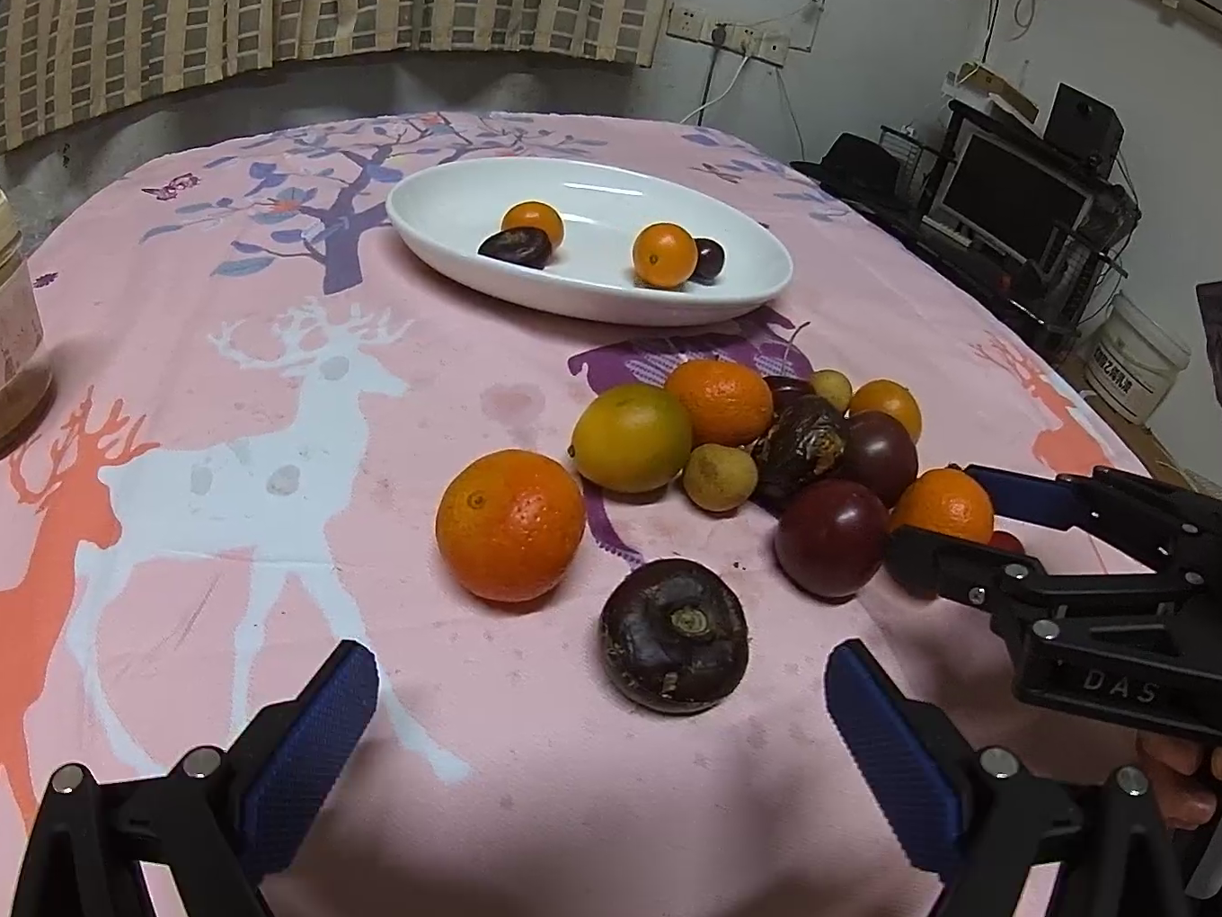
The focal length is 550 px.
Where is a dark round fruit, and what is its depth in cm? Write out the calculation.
Pixel: (674, 633)
Endpoints: (674, 558), (674, 716)
Size in pixels = 716 - 558 = 158 px
Actual size ≈ 4.3 cm
Depth = focal length * actual size / size in pixels = 550 * 4.3 / 158 = 15.0 cm
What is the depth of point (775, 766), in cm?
13.5
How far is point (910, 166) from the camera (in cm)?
117.2
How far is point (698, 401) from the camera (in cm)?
19.7
